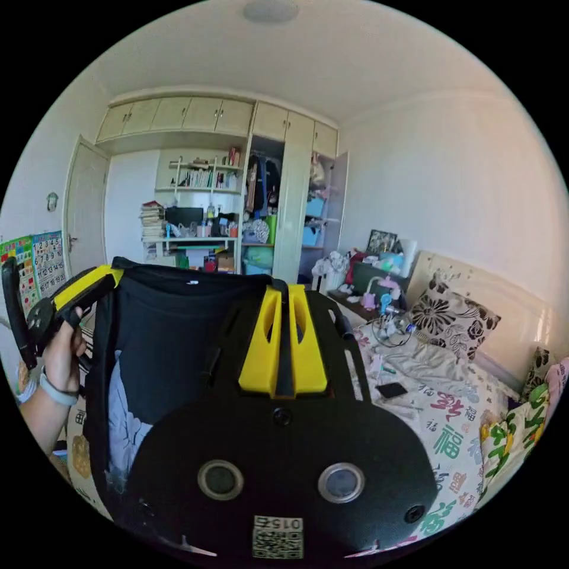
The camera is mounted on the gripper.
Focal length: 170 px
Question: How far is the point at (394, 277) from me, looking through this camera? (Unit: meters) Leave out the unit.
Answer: 1.05

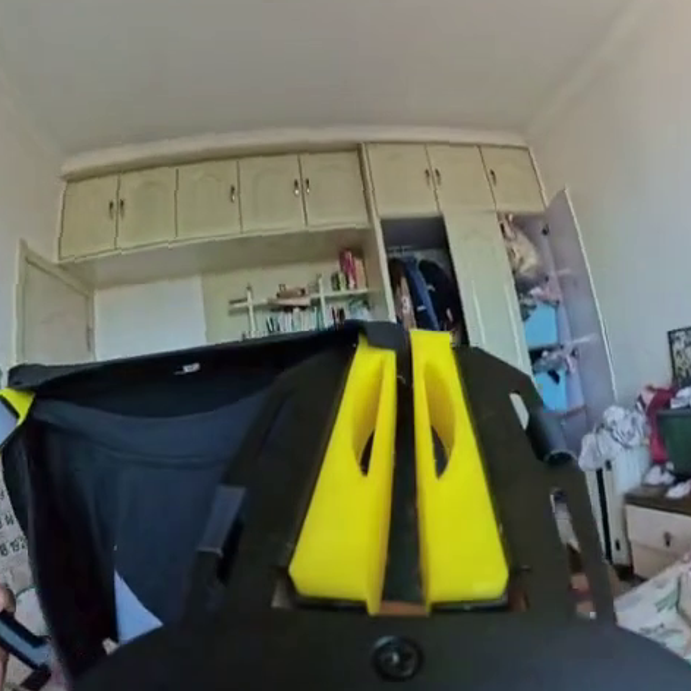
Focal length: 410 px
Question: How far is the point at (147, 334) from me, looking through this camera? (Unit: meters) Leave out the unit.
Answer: 2.63

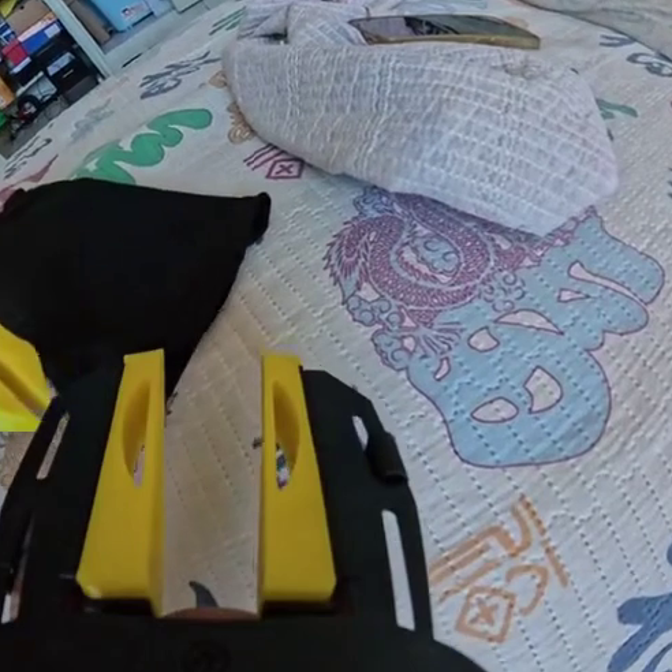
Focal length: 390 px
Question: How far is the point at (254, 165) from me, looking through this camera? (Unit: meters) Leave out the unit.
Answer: 0.26

